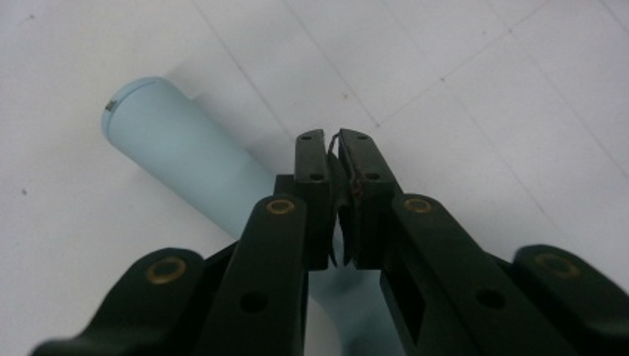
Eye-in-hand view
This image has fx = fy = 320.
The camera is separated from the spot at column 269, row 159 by 13.1 centimeters.
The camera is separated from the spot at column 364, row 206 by 8.1 centimeters.
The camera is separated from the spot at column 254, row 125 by 13.2 centimeters.
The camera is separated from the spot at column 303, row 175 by 8.4 centimeters.
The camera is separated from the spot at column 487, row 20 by 12.2 centimeters.
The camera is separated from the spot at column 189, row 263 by 6.1 centimeters.
